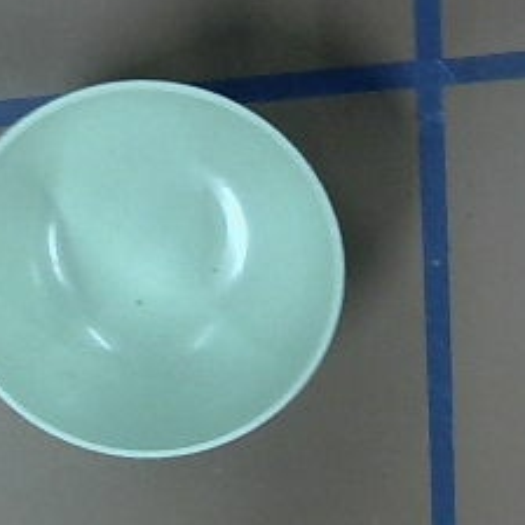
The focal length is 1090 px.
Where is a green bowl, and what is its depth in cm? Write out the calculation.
Position in the image: (148, 244)
Opposite edges: (145, 80), (145, 455)
Span in the image = 455 − 80 = 375 px
Real span ≈ 13.4 cm
Depth = focal length × real span / span in the image = 1090 × 13.4 / 375 = 38.9 cm
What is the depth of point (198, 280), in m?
0.420
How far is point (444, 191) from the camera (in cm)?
41.6
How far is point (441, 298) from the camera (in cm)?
42.8
